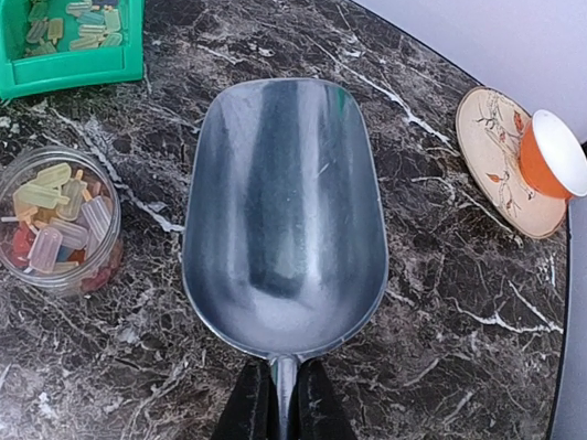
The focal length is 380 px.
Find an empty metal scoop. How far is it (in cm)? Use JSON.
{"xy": [284, 237], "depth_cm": 11.5}
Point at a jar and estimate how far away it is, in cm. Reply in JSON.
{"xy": [54, 220], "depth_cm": 19.9}
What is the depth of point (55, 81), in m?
0.253
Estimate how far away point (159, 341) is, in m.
0.229
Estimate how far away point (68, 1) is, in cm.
31.7
